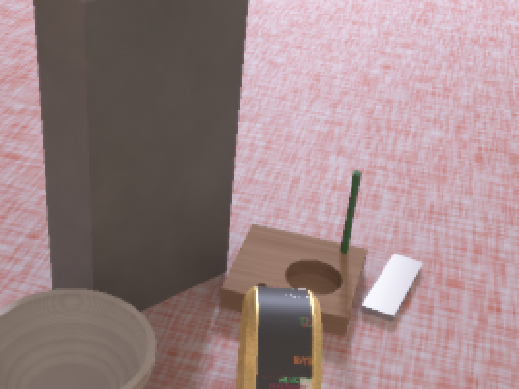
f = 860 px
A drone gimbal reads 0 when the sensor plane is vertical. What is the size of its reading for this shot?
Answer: approx. 32 degrees
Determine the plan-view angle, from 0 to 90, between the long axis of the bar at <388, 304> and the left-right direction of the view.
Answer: approx. 65 degrees
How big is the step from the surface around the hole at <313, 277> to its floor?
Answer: approx. 1.1 cm
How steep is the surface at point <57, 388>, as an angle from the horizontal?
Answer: approx. 0 degrees
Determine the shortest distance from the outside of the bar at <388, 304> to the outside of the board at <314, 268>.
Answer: approx. 0.5 cm
